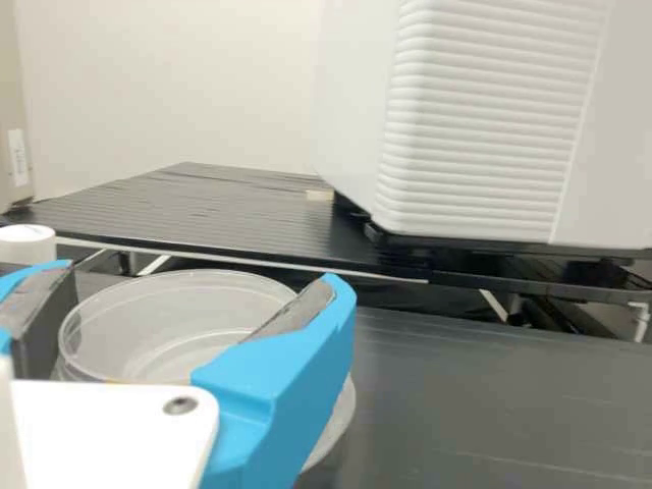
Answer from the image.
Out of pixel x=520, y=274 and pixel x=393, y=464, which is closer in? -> pixel x=393, y=464
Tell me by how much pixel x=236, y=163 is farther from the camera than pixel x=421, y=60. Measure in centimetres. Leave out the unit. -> 85.5
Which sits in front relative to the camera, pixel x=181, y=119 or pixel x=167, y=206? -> pixel x=167, y=206
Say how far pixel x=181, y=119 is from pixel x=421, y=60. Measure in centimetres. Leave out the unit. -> 95.2
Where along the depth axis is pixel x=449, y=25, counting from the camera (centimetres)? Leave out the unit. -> 28.6
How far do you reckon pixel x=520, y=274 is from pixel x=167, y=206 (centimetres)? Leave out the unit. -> 40.3
